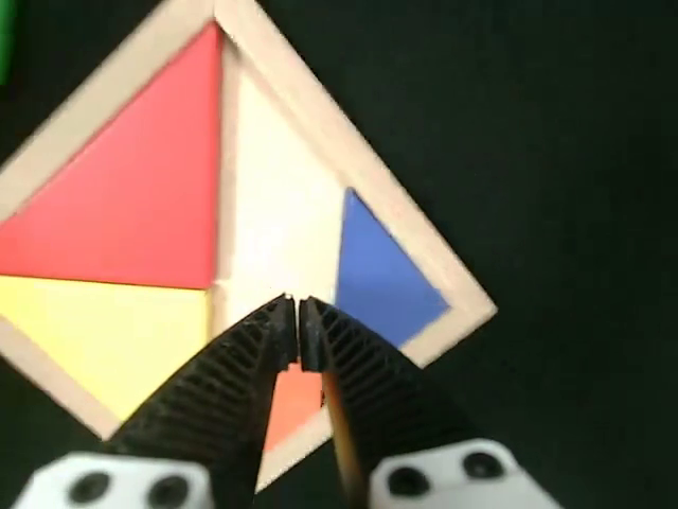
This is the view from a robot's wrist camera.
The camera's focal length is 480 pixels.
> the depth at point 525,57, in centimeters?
13.7 centimeters
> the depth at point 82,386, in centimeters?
14.8 centimeters
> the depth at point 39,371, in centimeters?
14.6 centimeters
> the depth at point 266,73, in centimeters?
13.0 centimeters
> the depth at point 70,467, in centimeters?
7.5 centimeters
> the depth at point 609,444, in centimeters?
17.4 centimeters
